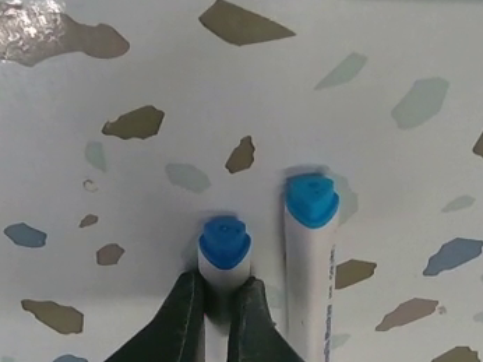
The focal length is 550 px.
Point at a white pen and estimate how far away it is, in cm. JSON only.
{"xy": [313, 200], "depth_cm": 12.7}
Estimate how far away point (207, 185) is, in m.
0.13
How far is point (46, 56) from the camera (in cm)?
10.5
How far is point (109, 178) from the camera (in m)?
0.12
